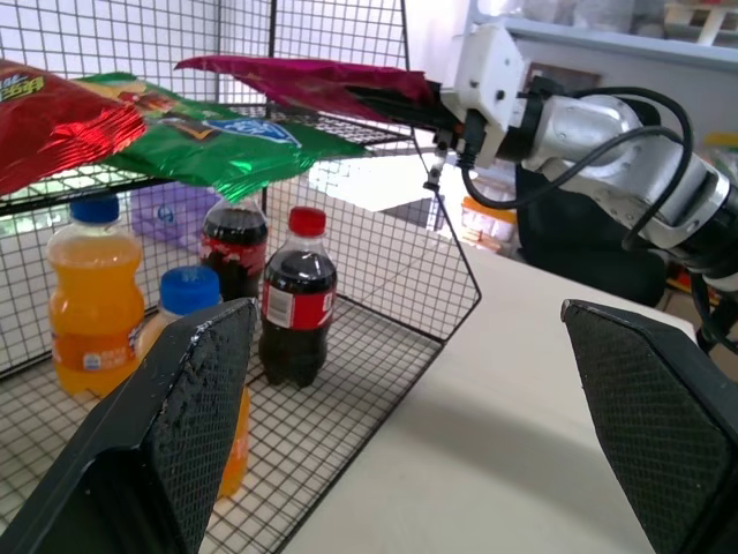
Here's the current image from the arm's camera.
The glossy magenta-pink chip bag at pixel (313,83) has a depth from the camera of 11.9 inches.
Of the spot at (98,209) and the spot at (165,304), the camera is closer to the spot at (165,304).
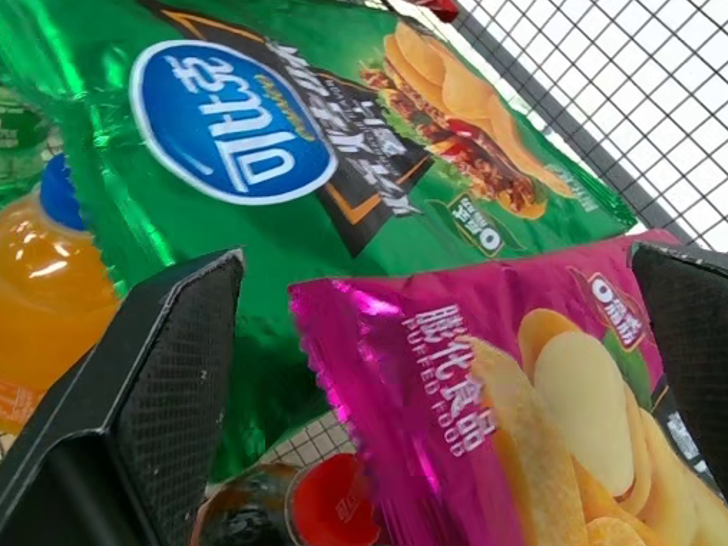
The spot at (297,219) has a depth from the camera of 5.1 inches.
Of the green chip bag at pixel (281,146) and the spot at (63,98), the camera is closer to the spot at (63,98).
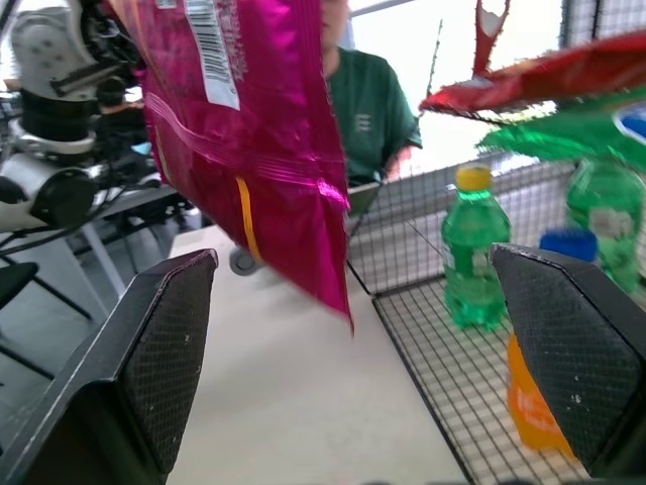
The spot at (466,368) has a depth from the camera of 13.7 inches.
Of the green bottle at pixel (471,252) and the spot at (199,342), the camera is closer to the spot at (199,342).
